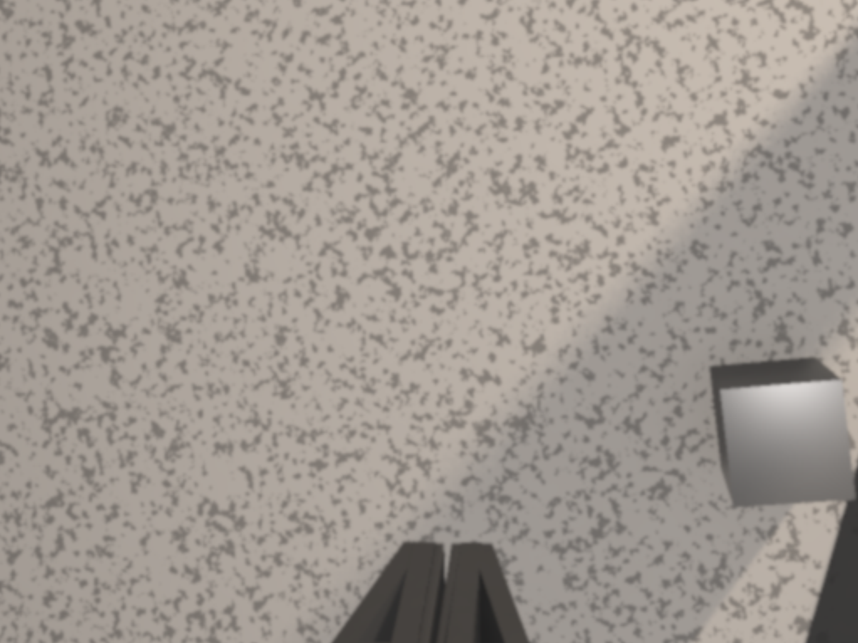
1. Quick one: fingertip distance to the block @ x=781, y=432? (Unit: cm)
Estimated at 22.4 cm.
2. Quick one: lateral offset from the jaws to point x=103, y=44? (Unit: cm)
Should be 19.1 cm left.
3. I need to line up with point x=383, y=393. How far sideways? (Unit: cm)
Approximately 5.9 cm left.
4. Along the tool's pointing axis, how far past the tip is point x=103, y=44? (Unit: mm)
Something like 295 mm.
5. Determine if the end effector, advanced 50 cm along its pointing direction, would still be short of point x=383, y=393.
Nope
